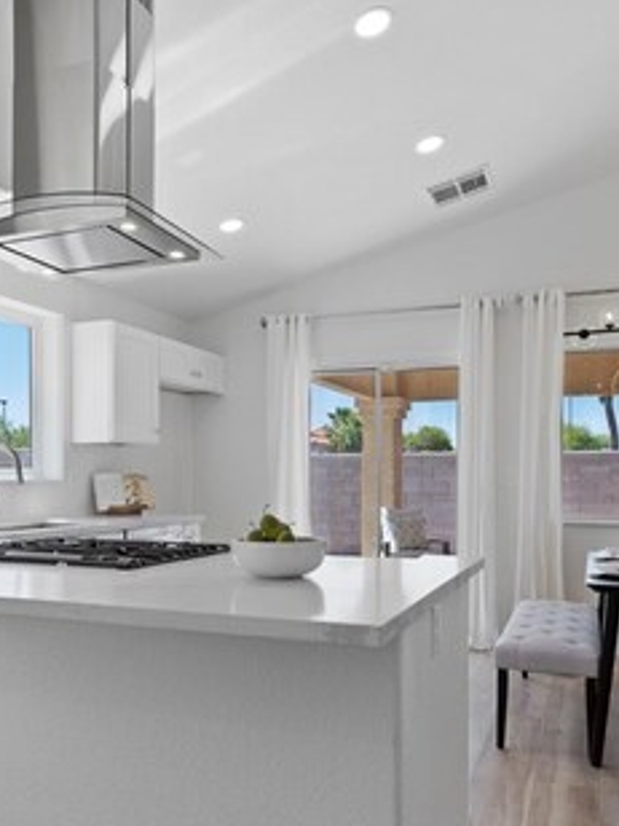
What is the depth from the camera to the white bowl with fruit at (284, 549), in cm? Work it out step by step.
Edges: (245, 532), (314, 571)
Real span across the line of sight ≈ 18.4 cm
Span in the image = √((314 - 245)² + (571 - 532)²) = 79 px
Focal length ≈ 780 px
Distance = focal length × real span / span in the image = 780 × 18.4 / 79 = 181.7 cm
